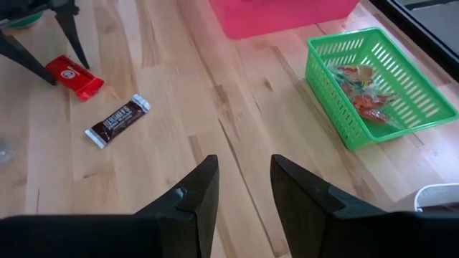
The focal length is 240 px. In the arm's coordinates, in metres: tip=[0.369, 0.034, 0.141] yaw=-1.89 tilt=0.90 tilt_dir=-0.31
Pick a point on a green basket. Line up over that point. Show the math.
Green basket: at (421, 110)
Going straight down, the gripper lands at: (239, 222)
Offset right in the picture ≈ 0.219 m
Offset up in the picture ≈ 0.122 m
Picture right, in the arm's axes = (cos(yaw), sin(yaw)) = (cos(-1.89), sin(-1.89)) = (-0.314, -0.949)
Picture up, in the arm's axes = (-sin(yaw), cos(yaw)) = (0.949, -0.314)
Move = offset right × picture right + offset up × picture up = 0.219 × (-0.314, -0.949) + 0.122 × (0.949, -0.314) = (0.047, -0.246) m
Goal = tip + move = (0.369, 0.034) + (0.047, -0.246) = (0.416, -0.212) m
Length of the move = √(0.047² + (-0.246)²) = 0.250 m
Lined up to begin with (within 0.02 m)? 0.250 ≥ 0.02, so no
